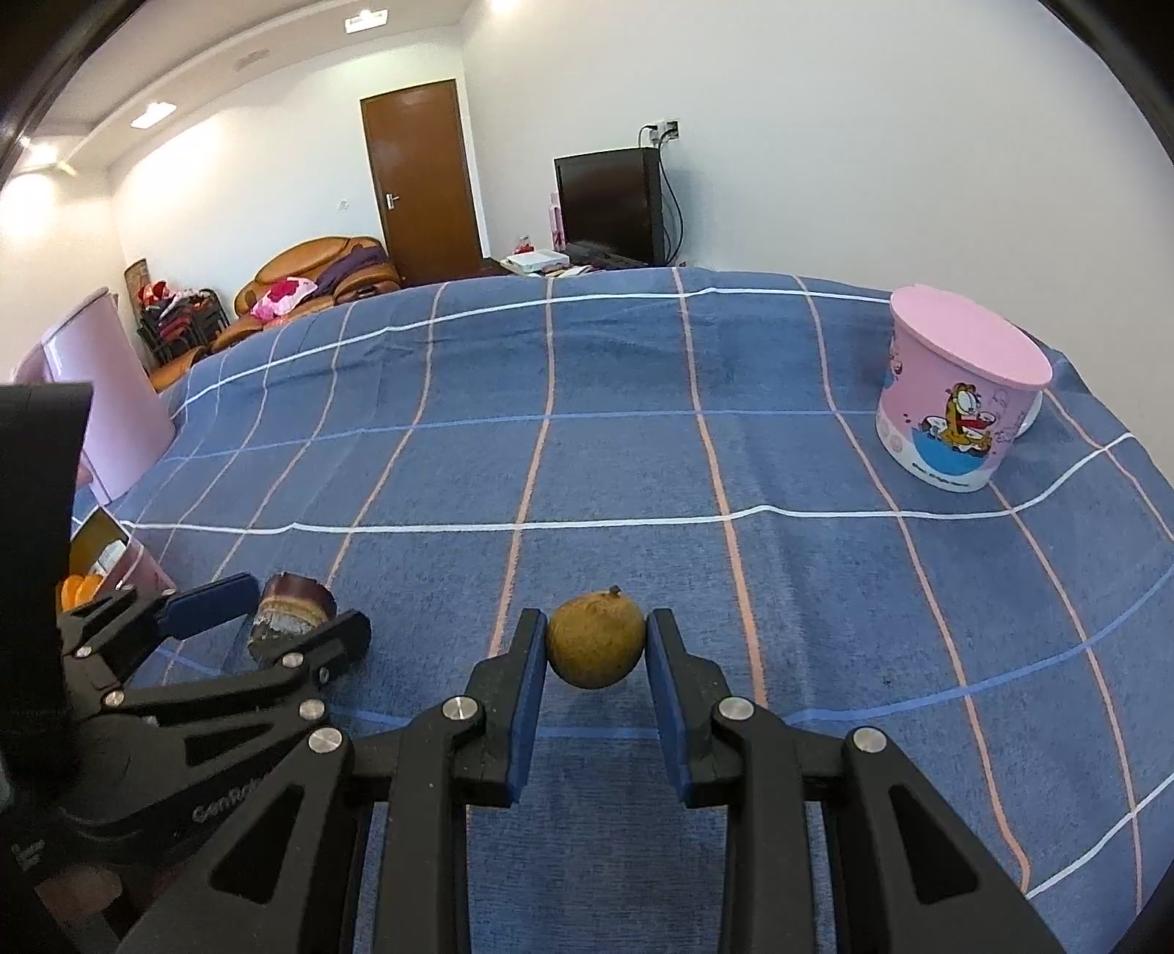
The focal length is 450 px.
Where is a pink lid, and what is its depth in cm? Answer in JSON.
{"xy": [952, 326], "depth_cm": 16.1}
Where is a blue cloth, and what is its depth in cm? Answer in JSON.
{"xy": [299, 419], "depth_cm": 29.7}
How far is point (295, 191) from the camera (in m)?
2.506
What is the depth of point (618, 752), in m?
0.119
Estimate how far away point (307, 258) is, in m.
2.680
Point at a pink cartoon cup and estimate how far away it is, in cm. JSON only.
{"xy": [963, 379], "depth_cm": 14.8}
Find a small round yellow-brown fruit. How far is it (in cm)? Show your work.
Position in the image: (596, 630)
Endpoints: (583, 595), (609, 686)
Apparent size = sqrt((609 - 583)^2 + (686 - 595)^2) = 95 px
Physical size: about 2.5 cm
Depth = focal length * physical size / apparent size = 450 * 2.5 / 95 = 11.8 cm
